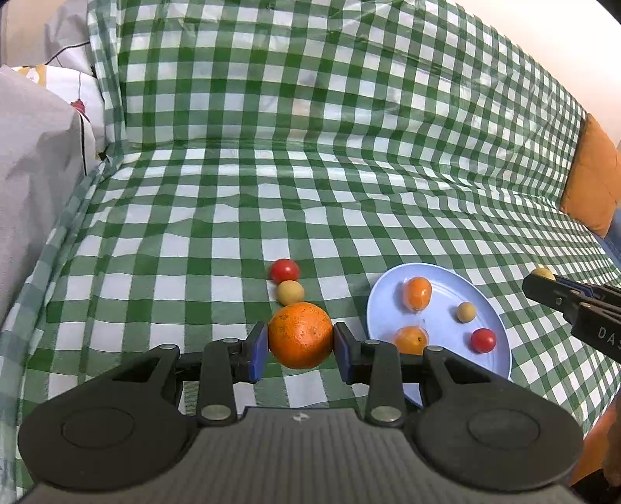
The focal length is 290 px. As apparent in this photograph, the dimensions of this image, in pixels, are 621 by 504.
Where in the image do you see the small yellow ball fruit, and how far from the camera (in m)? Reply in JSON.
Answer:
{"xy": [290, 292], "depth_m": 0.299}

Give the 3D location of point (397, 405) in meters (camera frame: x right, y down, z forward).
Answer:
(0.023, 0.036, 0.062)

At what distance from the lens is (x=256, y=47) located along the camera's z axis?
1.286 feet

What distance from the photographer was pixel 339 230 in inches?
15.88

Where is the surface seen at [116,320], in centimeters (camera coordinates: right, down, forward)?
(-18.5, 6.1, 23.9)

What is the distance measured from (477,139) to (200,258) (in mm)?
693

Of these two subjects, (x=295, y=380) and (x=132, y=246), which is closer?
(x=295, y=380)

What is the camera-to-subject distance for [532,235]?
1.842ft

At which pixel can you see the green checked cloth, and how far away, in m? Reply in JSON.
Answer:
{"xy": [217, 217], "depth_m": 0.369}

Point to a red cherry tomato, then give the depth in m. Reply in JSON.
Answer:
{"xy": [284, 270], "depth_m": 0.315}

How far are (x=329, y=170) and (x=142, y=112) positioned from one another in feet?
1.184

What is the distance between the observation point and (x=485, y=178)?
0.657m

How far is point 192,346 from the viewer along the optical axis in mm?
248

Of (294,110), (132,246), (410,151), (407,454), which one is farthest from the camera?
(410,151)

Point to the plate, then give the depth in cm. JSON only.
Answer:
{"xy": [446, 310], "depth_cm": 33.6}

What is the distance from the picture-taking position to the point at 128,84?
363mm

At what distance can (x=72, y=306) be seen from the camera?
23.0cm

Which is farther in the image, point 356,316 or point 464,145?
point 464,145

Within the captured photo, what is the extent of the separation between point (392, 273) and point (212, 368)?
289 mm

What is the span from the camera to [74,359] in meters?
0.196

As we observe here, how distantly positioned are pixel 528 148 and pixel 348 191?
2.144 feet
